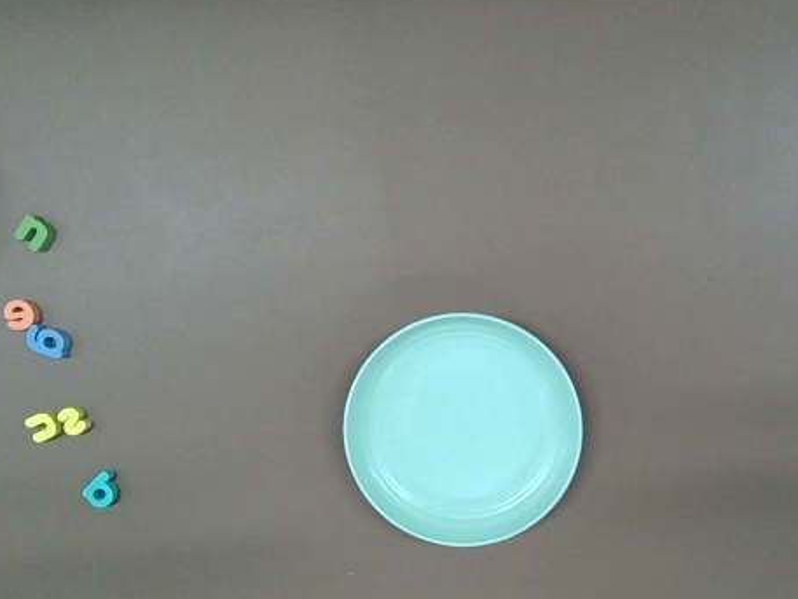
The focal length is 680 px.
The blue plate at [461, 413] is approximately 19.8 cm in width.
